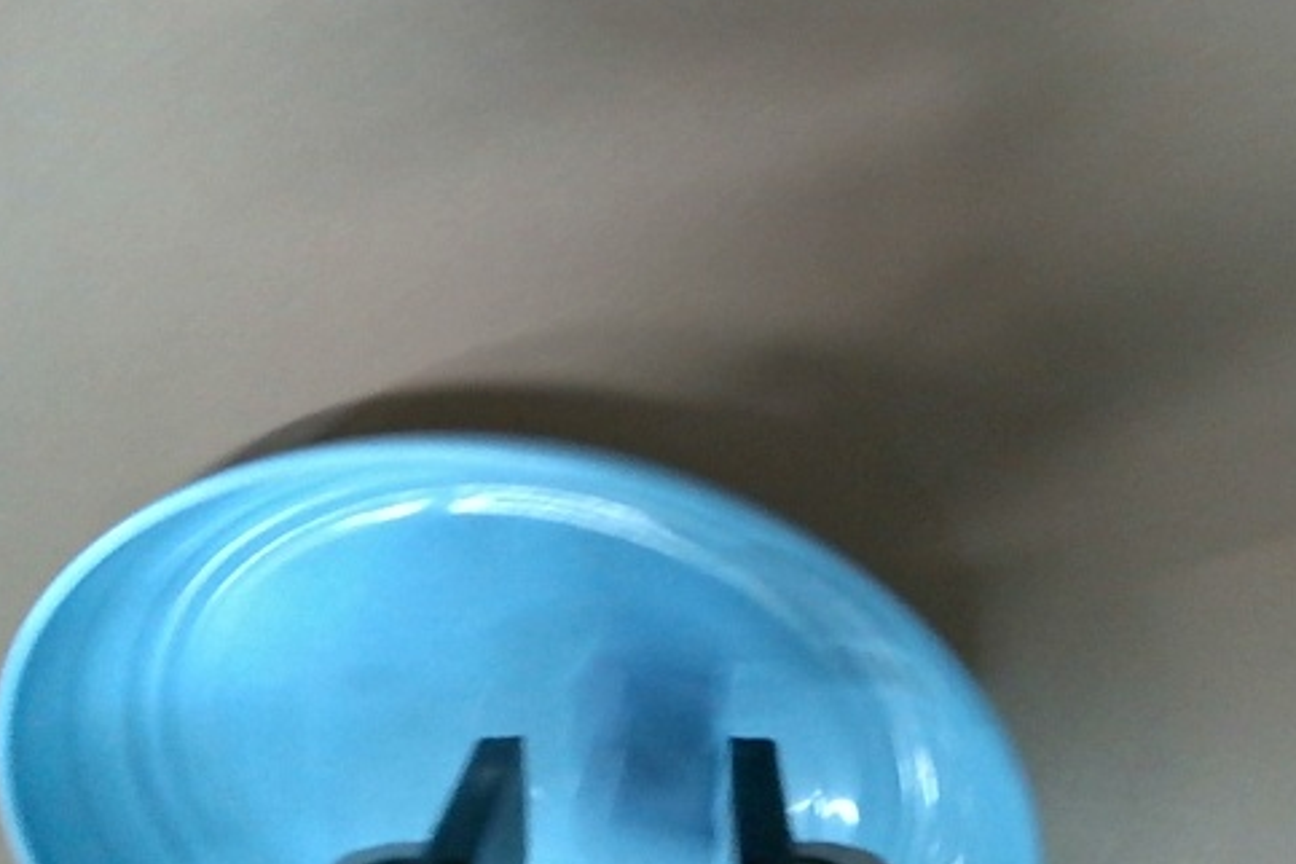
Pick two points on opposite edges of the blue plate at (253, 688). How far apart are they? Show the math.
Real span: about 18.0 cm
Opposite edges: (29, 619), (1037, 858)
Apparent span = sqrt((1037 - 29)^2 + (858 - 619)^2) = 1036 px
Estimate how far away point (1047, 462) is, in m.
0.18
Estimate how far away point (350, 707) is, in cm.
20.3
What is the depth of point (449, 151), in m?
0.16
